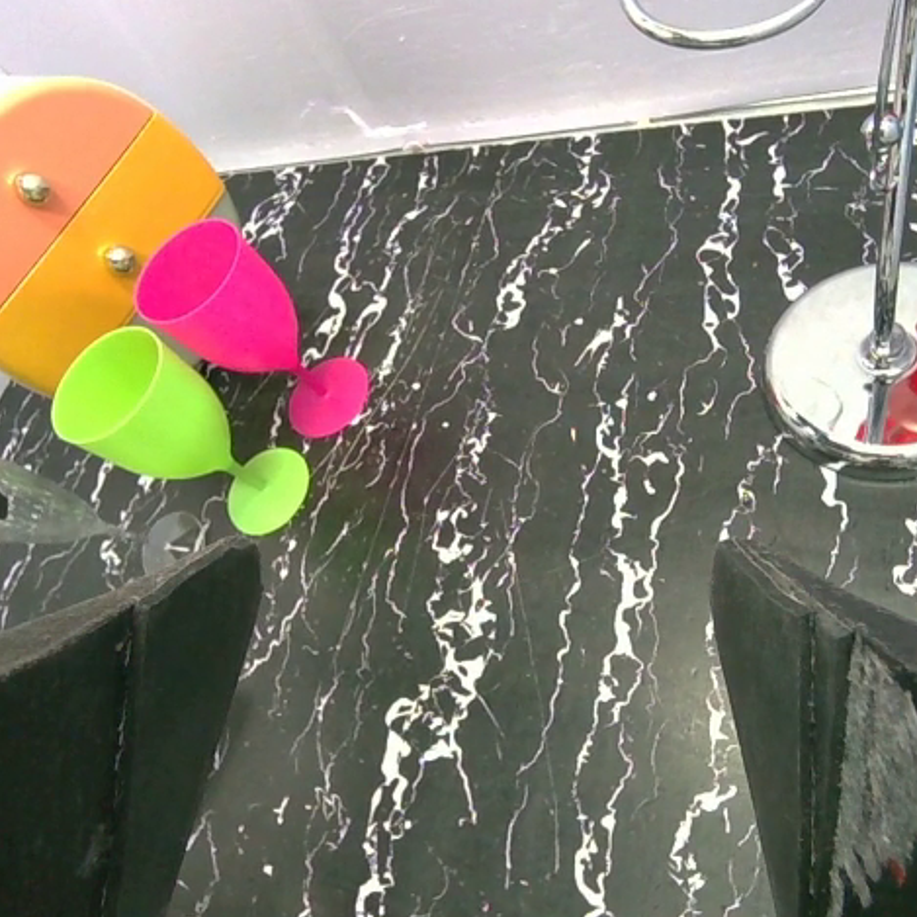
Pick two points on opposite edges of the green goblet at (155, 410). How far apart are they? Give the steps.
Real size ≈ 18.2 cm
Edge pixels: (70, 367), (307, 488)
Size in the image = √((307 - 70)² + (488 - 367)²) = 266 px
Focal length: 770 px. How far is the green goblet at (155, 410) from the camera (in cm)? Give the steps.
Distance = focal length × real size / size in the image = 770 × 18.2 / 266 = 52.7 cm
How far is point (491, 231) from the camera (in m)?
0.648
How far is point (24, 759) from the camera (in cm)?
7.5
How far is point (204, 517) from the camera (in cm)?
61.9
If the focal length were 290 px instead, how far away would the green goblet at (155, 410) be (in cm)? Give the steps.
Distance = focal length × real size / size in the image = 290 × 18.2 / 266 = 19.8 cm
